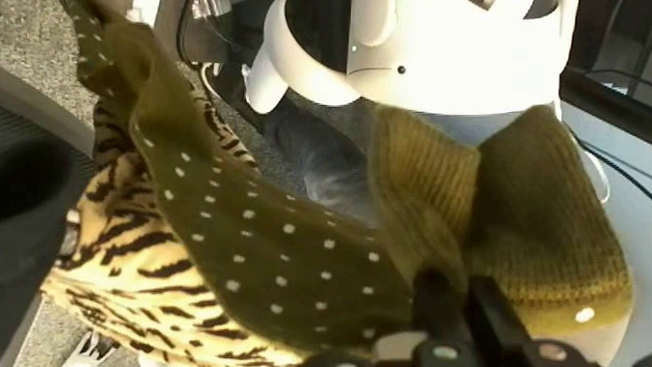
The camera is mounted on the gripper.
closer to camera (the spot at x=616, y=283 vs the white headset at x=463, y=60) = The spot at x=616, y=283.
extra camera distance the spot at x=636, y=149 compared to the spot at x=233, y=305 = 1173mm.
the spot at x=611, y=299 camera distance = 154mm.
